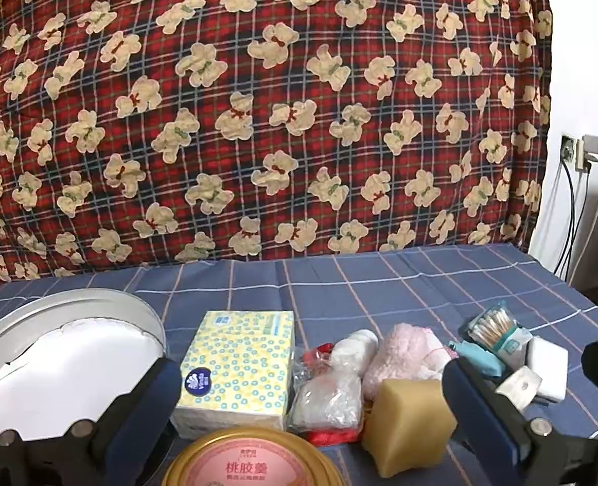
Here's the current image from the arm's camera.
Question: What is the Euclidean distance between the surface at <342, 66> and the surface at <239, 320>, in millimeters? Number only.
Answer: 417

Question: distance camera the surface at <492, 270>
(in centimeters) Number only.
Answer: 51.0

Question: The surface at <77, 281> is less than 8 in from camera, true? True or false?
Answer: False.

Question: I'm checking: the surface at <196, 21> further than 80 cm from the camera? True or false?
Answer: False.

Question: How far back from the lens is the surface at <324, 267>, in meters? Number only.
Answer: 0.524

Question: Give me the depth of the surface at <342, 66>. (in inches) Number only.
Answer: 17.8

